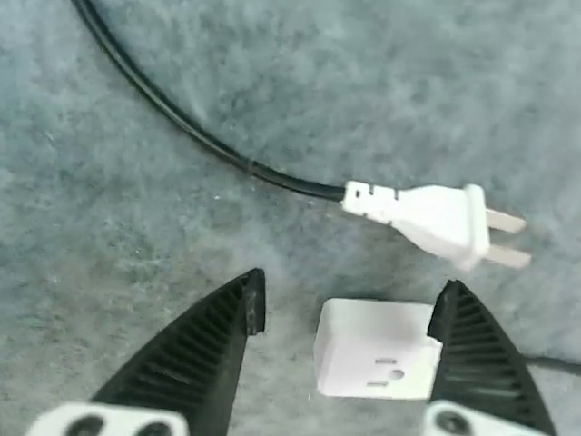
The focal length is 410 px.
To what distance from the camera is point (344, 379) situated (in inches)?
5.19

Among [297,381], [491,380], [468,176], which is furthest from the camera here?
[297,381]

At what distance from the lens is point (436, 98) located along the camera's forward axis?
0.107 m

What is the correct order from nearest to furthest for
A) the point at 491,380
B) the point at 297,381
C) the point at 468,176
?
the point at 491,380, the point at 468,176, the point at 297,381

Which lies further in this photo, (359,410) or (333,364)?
(359,410)

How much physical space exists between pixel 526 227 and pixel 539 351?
54 millimetres

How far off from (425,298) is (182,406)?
88 mm

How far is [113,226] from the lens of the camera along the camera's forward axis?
0.137m

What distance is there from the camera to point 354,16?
0.325 feet

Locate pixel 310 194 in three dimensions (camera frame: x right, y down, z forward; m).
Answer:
(0.003, -0.007, 0.121)

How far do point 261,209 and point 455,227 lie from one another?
57mm

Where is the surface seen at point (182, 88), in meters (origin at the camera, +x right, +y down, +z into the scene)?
(-0.032, -0.035, 0.112)

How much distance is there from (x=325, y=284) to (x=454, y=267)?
0.139 ft

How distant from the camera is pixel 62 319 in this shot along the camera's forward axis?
161mm

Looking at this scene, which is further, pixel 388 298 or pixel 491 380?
pixel 388 298

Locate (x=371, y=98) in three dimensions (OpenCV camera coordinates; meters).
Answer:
(0.019, -0.032, 0.108)

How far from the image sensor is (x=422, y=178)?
4.64 inches

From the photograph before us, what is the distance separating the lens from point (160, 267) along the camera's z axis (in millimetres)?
144

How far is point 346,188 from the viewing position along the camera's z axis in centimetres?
12.0

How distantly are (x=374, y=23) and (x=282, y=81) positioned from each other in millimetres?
27

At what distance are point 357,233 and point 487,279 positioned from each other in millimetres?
45

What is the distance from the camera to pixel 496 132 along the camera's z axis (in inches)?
4.31

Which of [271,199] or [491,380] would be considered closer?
[491,380]
